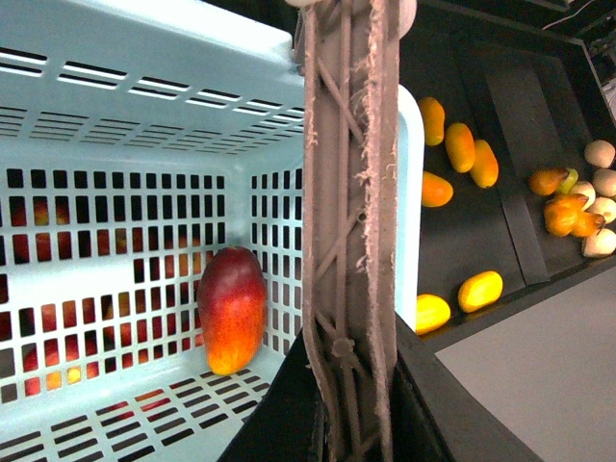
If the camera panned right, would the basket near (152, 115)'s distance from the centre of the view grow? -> yes
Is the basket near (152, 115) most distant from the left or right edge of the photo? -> right
